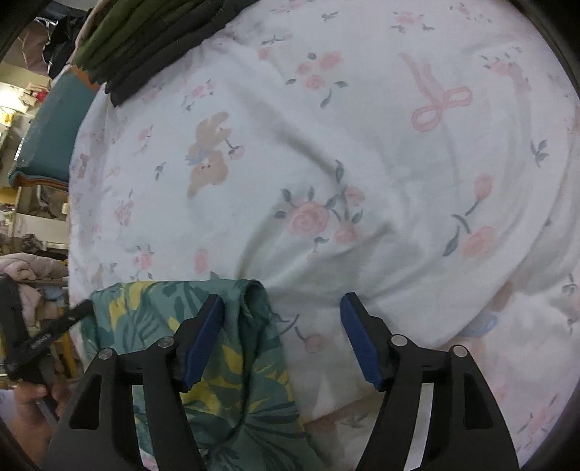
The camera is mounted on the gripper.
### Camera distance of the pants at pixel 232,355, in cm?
10.6

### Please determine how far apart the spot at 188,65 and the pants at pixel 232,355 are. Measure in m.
0.337

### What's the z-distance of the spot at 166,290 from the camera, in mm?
134

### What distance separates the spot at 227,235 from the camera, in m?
0.148

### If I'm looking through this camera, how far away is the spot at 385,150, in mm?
104

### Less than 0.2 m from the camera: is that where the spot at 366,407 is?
Yes.

